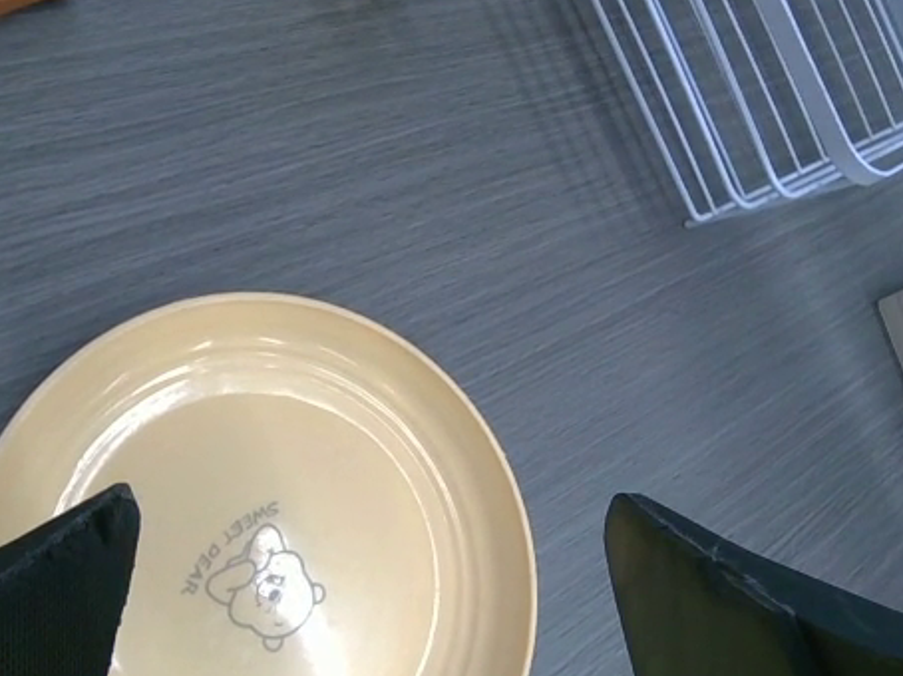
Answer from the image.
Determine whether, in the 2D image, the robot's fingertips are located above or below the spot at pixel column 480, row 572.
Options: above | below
above
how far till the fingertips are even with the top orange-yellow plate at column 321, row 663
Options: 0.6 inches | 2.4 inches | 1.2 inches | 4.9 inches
1.2 inches
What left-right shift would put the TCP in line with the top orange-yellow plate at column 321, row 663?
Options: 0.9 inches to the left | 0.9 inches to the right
0.9 inches to the left
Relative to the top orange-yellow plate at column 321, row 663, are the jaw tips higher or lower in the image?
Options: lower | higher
higher
